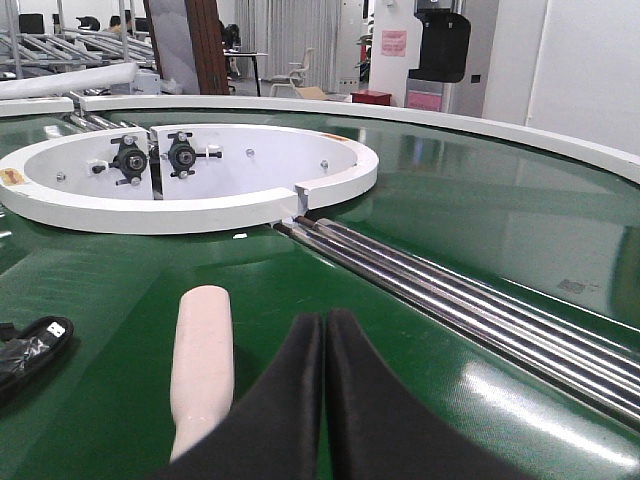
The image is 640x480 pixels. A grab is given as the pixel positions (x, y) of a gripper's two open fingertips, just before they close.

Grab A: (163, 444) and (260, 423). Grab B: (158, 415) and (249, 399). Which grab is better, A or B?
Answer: B

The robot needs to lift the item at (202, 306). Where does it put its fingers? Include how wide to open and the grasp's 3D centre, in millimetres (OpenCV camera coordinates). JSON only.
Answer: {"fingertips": [[157, 389], [251, 379]], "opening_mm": 61, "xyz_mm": [-77, 108, 333]}

